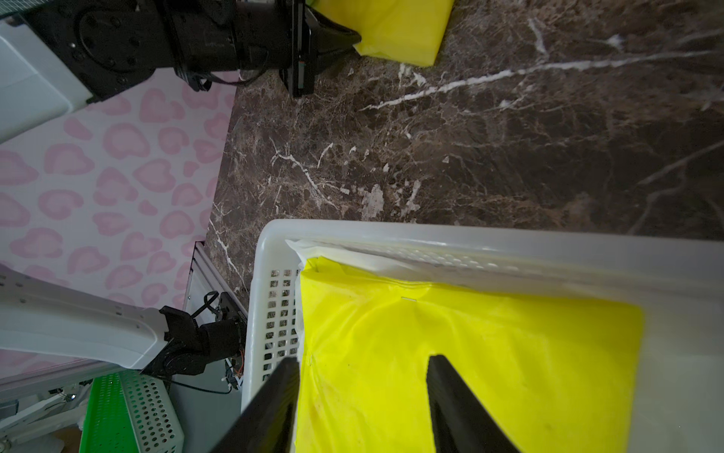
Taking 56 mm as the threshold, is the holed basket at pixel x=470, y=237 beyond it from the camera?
yes
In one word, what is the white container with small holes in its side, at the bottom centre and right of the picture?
Basket
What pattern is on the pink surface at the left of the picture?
Pink hearts
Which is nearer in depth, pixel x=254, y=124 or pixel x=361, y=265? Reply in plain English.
Looks like pixel x=361, y=265.
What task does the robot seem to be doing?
It seems to be moving yellow cloth-like items between a white basket and a dark tabletop.
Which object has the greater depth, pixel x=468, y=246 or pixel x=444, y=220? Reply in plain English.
Pixel x=444, y=220 lies farther out.
